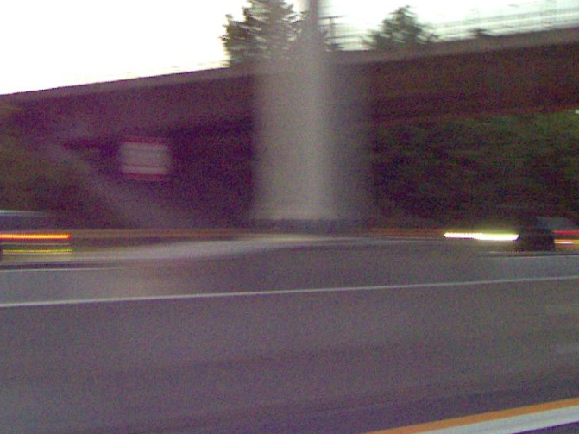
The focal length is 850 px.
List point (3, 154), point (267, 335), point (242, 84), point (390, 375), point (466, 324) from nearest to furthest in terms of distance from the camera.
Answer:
point (267, 335) → point (390, 375) → point (466, 324) → point (3, 154) → point (242, 84)

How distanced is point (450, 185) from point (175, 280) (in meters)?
44.0

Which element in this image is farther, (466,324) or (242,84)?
(242,84)

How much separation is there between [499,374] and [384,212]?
40251mm

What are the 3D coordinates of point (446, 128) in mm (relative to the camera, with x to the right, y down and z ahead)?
(8955, -4986, 51707)

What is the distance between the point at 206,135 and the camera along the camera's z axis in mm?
45761

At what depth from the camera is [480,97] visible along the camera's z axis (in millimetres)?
39757

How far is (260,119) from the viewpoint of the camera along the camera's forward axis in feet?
147

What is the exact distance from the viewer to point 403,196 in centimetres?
5024

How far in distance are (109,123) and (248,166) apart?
931 cm

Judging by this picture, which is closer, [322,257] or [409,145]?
[322,257]

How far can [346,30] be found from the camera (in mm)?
9459

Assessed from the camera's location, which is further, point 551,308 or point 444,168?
point 444,168

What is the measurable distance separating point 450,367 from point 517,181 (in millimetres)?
45353

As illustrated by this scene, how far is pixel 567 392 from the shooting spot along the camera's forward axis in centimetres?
731

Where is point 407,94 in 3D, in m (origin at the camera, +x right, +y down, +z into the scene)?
(4.57, -4.71, 34.96)

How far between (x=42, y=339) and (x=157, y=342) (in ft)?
2.70

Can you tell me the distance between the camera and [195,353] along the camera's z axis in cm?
585

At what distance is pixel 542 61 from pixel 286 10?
80.1ft

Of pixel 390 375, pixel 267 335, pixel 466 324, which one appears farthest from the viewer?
pixel 466 324

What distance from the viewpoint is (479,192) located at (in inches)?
1984

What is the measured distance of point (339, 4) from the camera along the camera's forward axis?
9.36 m

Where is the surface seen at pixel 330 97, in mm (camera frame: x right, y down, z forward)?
(415, -1231, 9279)
